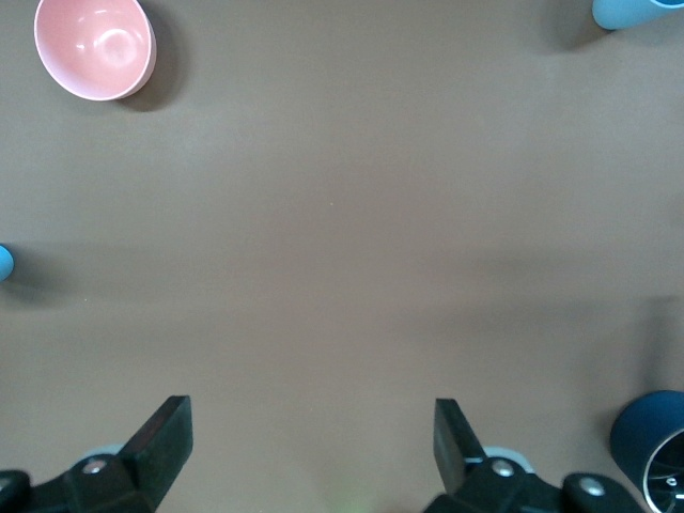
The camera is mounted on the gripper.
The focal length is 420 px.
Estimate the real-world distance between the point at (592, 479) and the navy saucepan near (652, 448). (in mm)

610 millimeters.

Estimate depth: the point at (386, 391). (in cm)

62.6 centimeters.

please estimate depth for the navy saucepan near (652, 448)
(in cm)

55.0 centimeters.

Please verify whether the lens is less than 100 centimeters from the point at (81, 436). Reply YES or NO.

YES.

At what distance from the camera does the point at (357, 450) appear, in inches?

25.6 inches.

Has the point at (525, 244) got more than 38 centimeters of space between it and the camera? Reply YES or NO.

YES.

